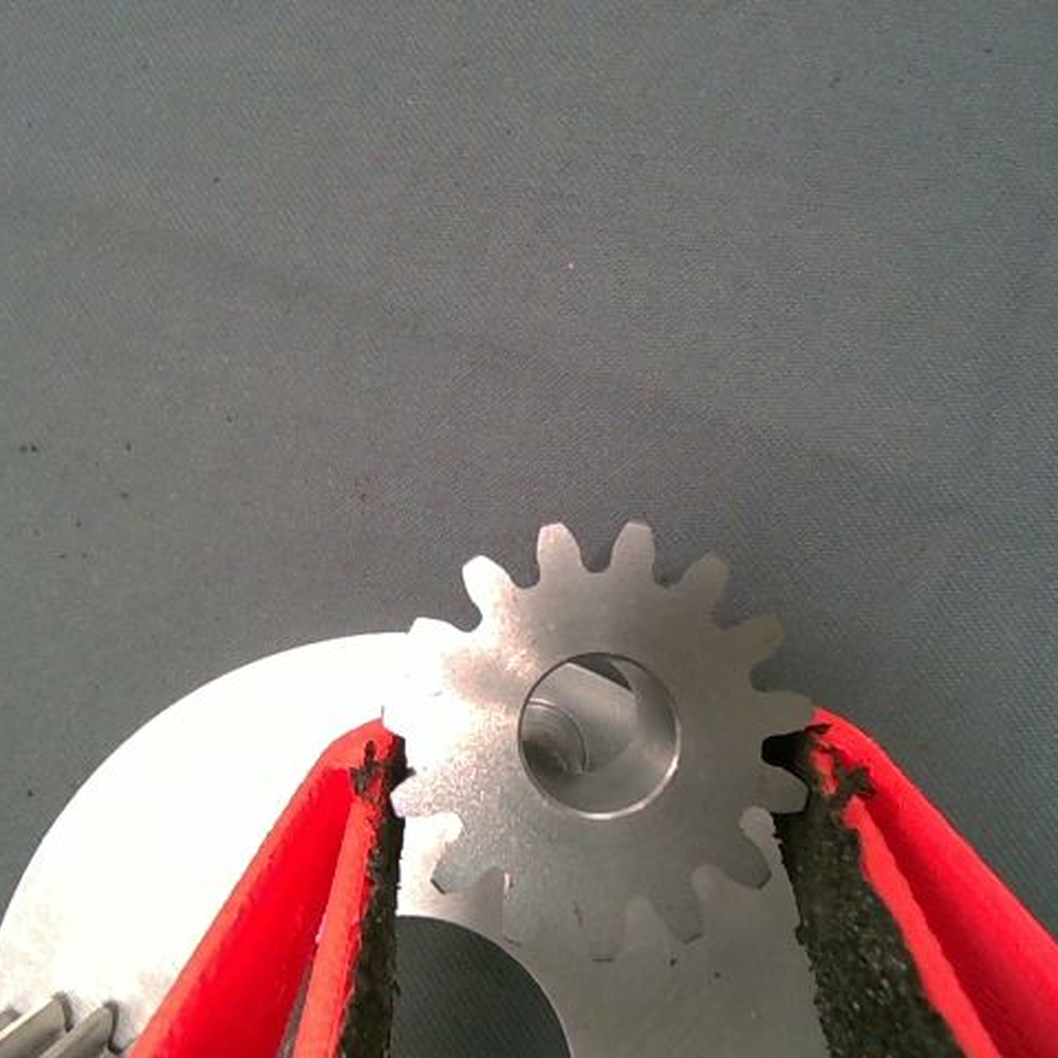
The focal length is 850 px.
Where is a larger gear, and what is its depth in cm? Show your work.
Location: (589, 836)
Edges: (595, 575), (606, 958)
Size in the image = √((606 − 595)² + (958 − 575)²) = 383 px
True size ≈ 3.4 cm
Depth = focal length × true size ÷ size in the image = 850 × 3.4 ÷ 383 = 7.5 cm
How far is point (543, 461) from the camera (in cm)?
14.4
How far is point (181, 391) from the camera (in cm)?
14.7
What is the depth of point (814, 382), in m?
0.14
